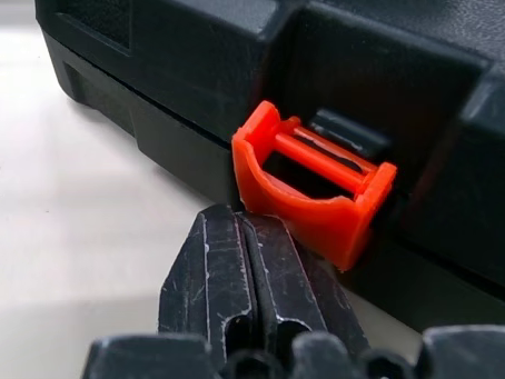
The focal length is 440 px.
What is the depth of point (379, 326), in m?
0.097
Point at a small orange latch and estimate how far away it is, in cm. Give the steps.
Location: (332, 225)
Opposite edges: (232, 149), (370, 218)
Size in the image = sqrt((370 - 232)^2 + (218 - 149)^2) = 154 px
Real size: about 2.7 cm
Distance = focal length * real size / size in the image = 440 * 2.7 / 154 = 7.7 cm
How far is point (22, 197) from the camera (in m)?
0.127
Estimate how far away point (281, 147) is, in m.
0.081
